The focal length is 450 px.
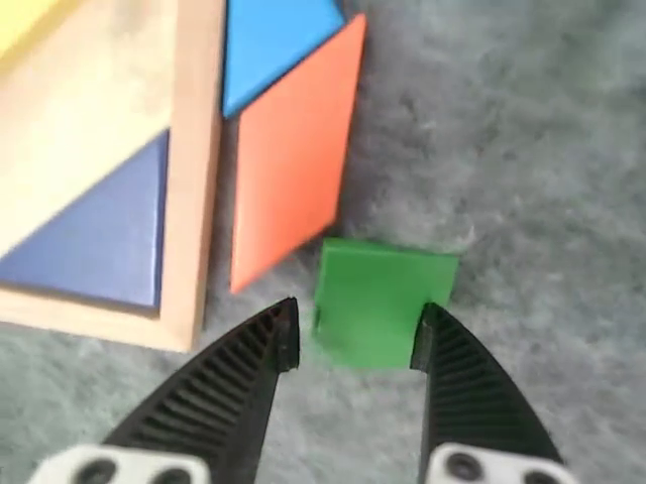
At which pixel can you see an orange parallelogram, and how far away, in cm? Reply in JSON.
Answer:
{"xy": [293, 162], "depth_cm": 10.9}

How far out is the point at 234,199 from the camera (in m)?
0.12

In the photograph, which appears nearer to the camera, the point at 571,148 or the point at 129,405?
the point at 571,148

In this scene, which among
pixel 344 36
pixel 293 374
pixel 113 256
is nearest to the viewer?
pixel 344 36

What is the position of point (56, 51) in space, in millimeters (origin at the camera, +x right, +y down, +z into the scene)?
(-65, -45, 107)

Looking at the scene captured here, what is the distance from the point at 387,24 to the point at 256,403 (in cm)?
8.7

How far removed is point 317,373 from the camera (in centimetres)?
14.0

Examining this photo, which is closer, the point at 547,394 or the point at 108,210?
the point at 108,210

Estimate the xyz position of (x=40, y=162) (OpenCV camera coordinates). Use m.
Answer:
(-0.075, -0.020, 0.117)

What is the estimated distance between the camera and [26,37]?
106 mm

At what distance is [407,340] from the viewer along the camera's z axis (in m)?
0.12

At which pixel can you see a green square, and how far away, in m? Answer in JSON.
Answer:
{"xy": [379, 296], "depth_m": 0.119}

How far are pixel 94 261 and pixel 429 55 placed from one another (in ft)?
0.32

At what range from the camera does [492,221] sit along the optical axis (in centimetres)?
11.9

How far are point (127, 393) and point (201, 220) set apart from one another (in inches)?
2.81

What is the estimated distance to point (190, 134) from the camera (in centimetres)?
10.7

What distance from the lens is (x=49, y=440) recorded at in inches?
6.15

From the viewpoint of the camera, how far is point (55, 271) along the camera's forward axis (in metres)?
0.12

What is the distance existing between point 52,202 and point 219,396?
74mm
